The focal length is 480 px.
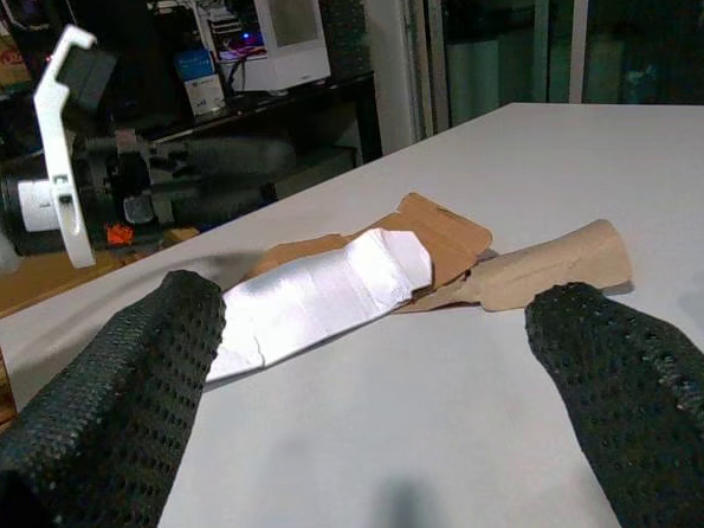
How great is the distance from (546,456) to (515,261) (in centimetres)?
13.0

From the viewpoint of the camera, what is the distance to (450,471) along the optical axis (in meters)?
0.189

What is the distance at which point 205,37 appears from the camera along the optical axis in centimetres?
125.2

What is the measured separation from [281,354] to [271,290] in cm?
3.8

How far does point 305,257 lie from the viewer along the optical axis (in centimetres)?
30.1

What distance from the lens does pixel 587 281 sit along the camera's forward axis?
0.275 m

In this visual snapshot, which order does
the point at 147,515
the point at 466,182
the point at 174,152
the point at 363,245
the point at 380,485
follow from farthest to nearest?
the point at 466,182
the point at 363,245
the point at 174,152
the point at 380,485
the point at 147,515

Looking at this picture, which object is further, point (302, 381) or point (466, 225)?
point (466, 225)

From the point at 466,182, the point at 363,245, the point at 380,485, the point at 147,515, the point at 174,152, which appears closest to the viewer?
the point at 147,515

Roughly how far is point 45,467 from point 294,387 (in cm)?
20.1

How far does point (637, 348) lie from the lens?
0.232ft

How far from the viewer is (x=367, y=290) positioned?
293 mm

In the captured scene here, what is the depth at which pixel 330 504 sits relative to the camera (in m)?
0.185

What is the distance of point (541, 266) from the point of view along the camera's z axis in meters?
0.282

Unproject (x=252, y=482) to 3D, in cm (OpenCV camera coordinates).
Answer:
(-4.2, 9.1, 20.0)

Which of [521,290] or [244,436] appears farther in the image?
[521,290]

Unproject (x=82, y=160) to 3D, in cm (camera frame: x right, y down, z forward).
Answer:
(-12.8, -4.9, 22.2)

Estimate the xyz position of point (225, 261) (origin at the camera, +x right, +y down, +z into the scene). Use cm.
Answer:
(-10.9, -0.3, 40.6)

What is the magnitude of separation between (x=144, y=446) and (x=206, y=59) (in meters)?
1.308

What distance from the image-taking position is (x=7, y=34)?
1007 millimetres

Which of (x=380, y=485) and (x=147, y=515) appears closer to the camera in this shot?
(x=147, y=515)

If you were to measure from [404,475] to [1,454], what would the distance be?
0.162 metres

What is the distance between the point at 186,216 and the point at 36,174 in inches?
2.82
